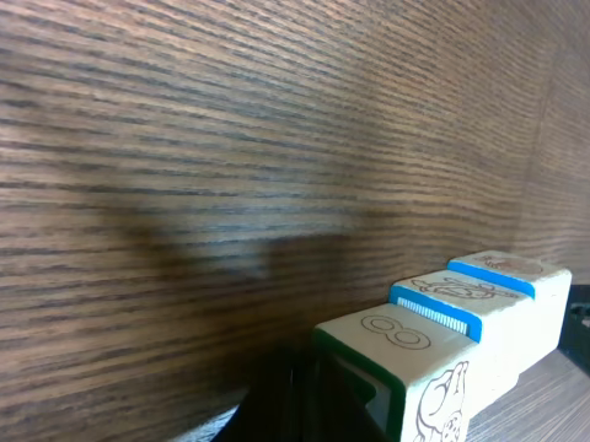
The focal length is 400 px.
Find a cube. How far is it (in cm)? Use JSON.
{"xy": [418, 367], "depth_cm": 8.2}
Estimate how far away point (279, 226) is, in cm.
9.1
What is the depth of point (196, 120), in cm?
7.4
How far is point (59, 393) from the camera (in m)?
0.068
